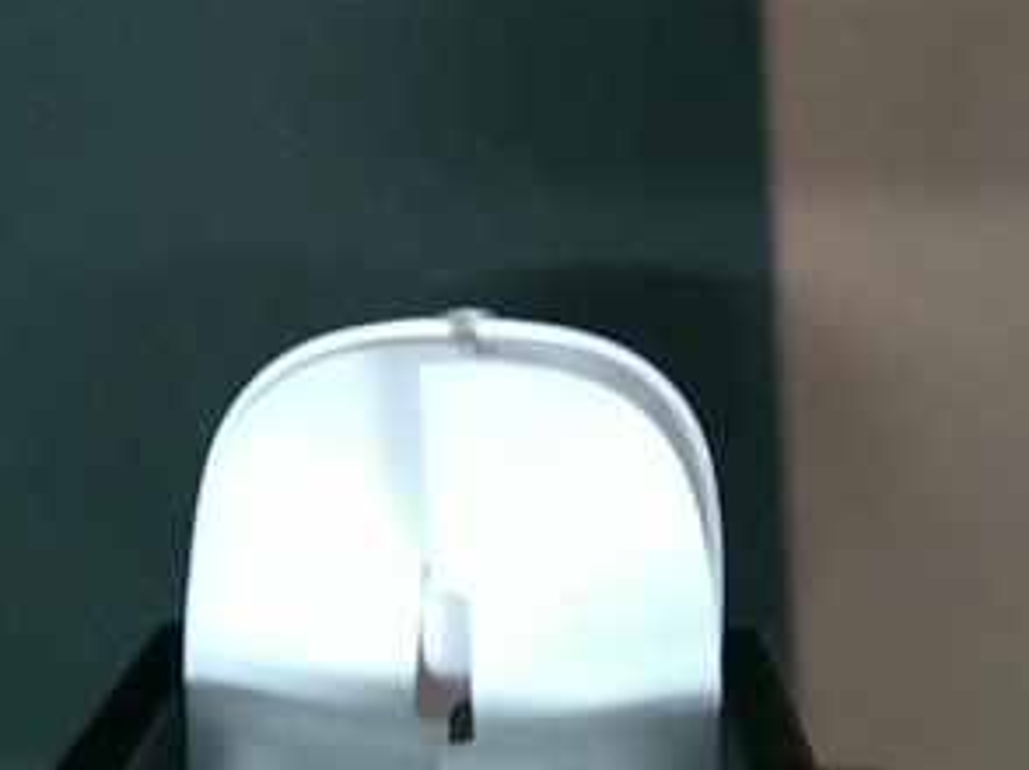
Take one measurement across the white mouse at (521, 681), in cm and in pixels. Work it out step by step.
Physical size ≈ 5.2 cm
Edge pixels: (186, 685), (718, 680)
Apparent size = √((718 − 186)² + (685 − 680)²) = 532 px
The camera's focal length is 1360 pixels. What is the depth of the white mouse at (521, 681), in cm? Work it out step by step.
Depth = focal length × physical size ÷ apparent size = 1360 × 5.2 ÷ 532 = 13.3 cm
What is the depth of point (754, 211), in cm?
18.2
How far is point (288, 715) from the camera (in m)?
0.13
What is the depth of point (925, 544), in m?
0.19
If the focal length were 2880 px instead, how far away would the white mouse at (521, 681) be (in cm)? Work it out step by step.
Depth = focal length × physical size ÷ apparent size = 2880 × 5.2 ÷ 532 = 28.2 cm
